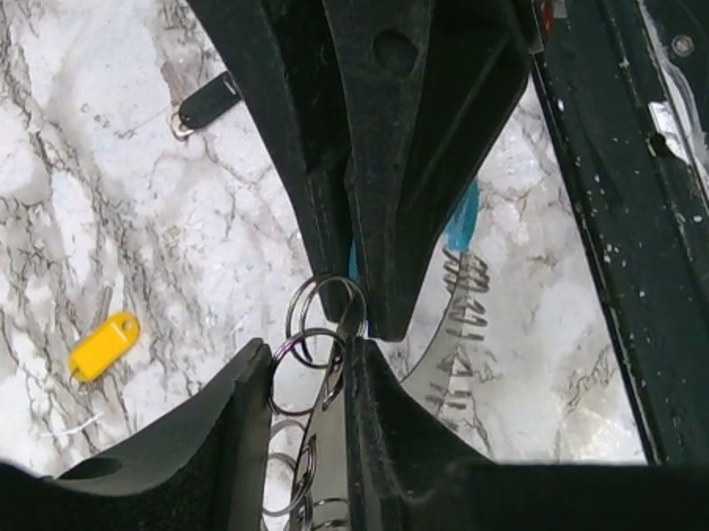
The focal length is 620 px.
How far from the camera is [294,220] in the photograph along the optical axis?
362 millimetres

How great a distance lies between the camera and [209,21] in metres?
0.116

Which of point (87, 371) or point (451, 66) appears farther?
point (87, 371)

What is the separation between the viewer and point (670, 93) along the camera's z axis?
1.153ft

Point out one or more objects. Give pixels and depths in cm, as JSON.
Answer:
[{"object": "black key", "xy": [208, 99], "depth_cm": 37.9}]

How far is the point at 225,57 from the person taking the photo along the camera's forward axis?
12.2cm

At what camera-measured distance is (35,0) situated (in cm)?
41.2

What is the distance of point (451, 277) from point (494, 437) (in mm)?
89

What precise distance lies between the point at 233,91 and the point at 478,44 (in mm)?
268

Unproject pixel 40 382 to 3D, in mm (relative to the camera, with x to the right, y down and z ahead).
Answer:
(-188, 70, 360)

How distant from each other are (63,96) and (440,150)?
339 mm

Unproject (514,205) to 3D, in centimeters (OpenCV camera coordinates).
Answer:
(9.0, -3.4, 35.0)

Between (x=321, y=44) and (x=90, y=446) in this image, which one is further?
(x=90, y=446)

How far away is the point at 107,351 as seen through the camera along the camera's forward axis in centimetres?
35.4

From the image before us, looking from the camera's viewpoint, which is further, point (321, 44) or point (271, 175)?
point (271, 175)

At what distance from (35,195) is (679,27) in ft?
1.311

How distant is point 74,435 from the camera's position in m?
0.351

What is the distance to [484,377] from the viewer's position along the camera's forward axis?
13.14 inches
